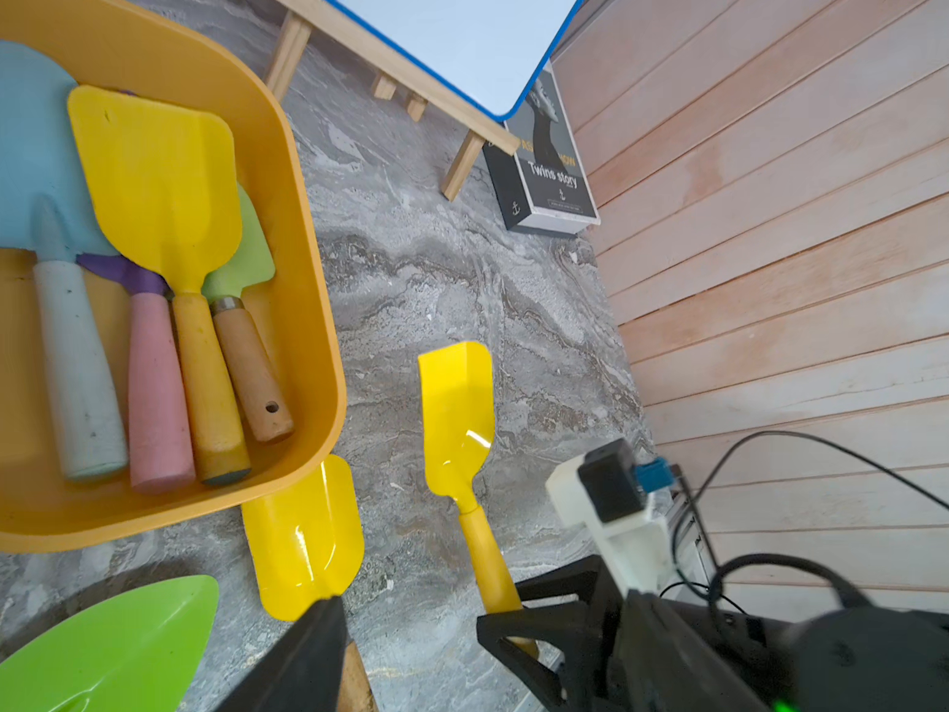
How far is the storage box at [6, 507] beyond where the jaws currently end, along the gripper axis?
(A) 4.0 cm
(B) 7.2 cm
(B)
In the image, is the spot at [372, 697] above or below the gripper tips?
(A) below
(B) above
(A)
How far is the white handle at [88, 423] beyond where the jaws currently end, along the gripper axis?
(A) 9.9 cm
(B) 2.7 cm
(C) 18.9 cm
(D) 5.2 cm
(A)
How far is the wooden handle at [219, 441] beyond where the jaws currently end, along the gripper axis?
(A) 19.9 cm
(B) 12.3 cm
(B)
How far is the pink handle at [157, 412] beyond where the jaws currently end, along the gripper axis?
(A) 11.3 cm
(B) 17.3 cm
(A)
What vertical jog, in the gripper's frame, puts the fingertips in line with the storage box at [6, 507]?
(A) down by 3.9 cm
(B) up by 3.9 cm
(A)
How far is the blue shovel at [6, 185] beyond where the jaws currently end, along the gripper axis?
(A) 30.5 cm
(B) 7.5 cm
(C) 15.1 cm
(C)
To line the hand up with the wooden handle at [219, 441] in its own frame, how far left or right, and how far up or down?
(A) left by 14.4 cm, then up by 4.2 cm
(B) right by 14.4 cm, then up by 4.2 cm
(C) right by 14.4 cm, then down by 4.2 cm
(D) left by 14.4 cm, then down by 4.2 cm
(D)
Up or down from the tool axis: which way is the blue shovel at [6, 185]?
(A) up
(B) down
(A)
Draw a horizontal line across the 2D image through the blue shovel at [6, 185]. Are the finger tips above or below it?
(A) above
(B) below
(B)
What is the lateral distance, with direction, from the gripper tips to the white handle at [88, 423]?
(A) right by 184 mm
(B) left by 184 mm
(B)
